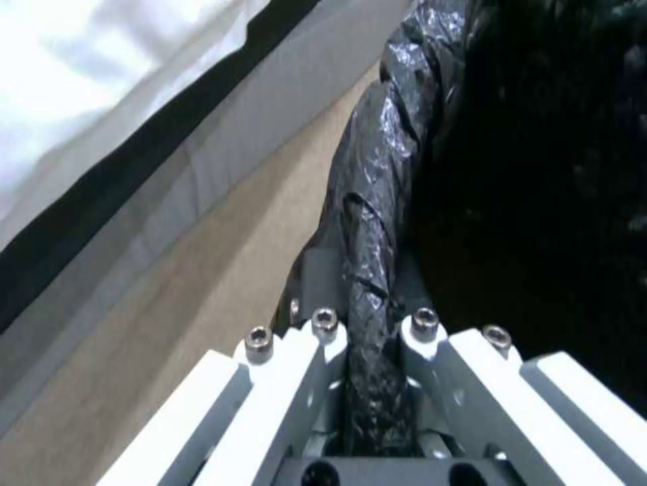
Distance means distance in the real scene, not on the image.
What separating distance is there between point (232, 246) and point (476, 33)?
0.52 metres

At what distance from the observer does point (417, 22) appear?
15.2 cm

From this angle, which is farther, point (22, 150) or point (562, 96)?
point (22, 150)

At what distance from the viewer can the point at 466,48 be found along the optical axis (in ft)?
0.53

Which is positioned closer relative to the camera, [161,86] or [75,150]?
[75,150]

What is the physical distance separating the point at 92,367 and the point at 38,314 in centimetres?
10.0

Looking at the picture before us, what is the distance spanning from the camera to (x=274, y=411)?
70 mm

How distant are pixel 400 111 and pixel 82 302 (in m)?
0.51

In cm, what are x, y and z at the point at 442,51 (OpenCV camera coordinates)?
(5.4, -6.6, 15.1)

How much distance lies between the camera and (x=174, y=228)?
0.57 metres

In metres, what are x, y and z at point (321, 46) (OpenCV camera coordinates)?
(-0.010, -0.322, 0.716)

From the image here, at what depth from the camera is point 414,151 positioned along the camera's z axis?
0.14 metres

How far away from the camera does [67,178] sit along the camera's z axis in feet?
0.91

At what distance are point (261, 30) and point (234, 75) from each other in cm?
7.5

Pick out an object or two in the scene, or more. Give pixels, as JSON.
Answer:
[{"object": "trash bin", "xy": [377, 223]}]

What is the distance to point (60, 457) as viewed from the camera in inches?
16.49

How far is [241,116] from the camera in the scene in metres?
0.60

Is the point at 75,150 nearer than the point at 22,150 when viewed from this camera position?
No
